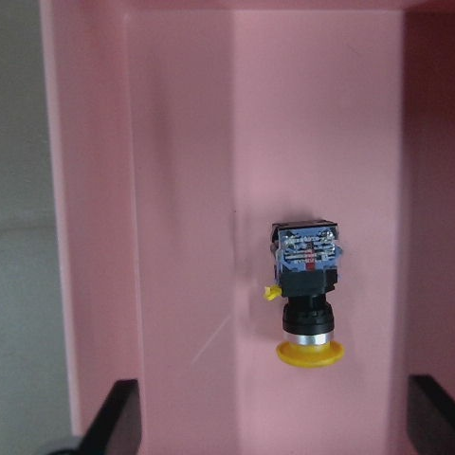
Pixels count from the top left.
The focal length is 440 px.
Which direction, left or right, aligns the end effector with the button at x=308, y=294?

right

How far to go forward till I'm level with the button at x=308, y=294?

7 centimeters

